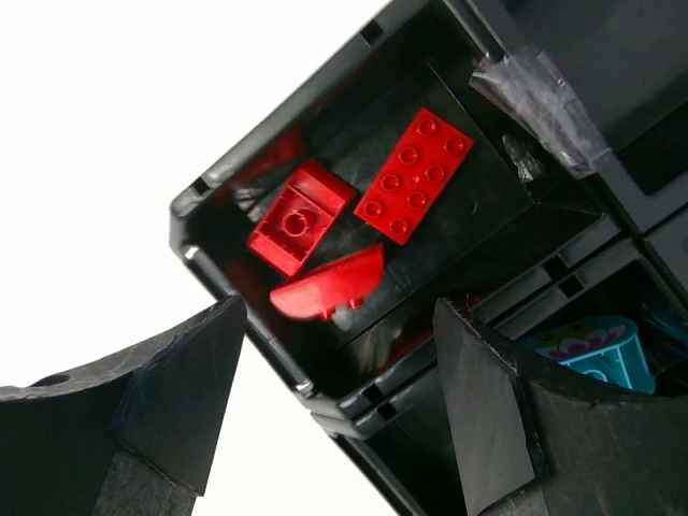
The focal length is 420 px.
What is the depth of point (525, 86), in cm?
14.1
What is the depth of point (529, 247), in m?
0.20
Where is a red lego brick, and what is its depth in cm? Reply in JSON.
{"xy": [431, 149], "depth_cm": 21.3}
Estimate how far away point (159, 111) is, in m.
0.24
